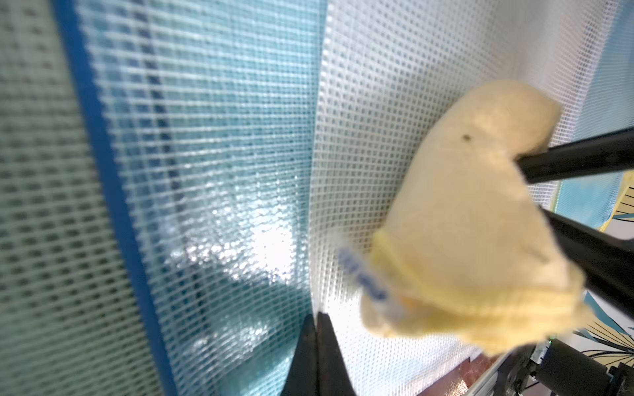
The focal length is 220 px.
1. Distance from the end of the fingers to the blue bag @ column 223, row 119, please.
About 8.2 centimeters.
